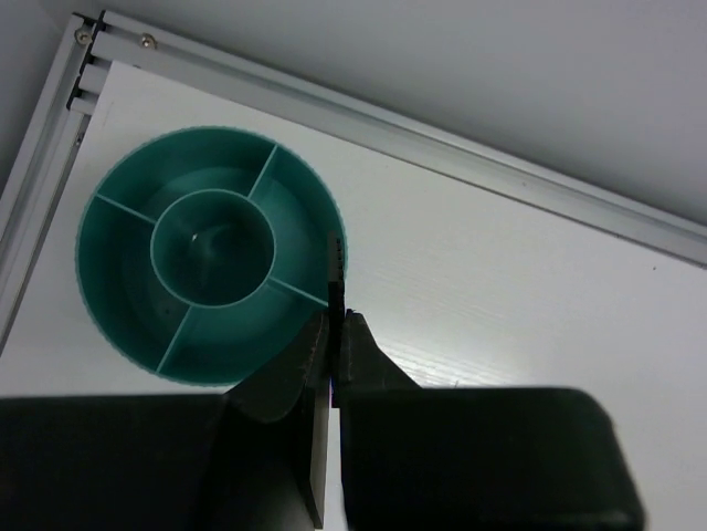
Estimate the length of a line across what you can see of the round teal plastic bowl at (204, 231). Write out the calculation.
Actual size ≈ 14.8 cm
Edges: (111, 342), (299, 159)
Size in pixels = √((299 - 111)² + (342 - 159)²) = 262 px
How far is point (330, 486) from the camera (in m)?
0.337
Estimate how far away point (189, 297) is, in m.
0.252
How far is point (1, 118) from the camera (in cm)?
36.8
